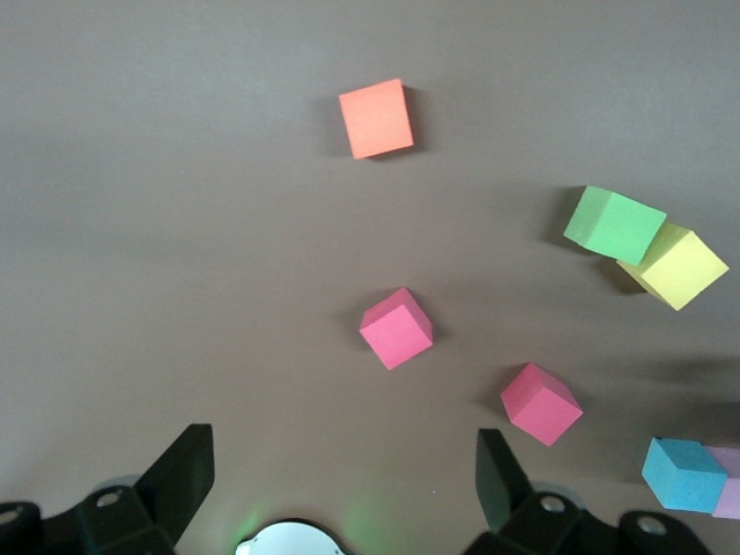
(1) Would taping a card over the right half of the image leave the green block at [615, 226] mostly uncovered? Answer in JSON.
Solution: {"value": "no"}
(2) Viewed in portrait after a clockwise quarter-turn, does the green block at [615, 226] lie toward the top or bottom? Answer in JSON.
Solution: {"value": "bottom"}
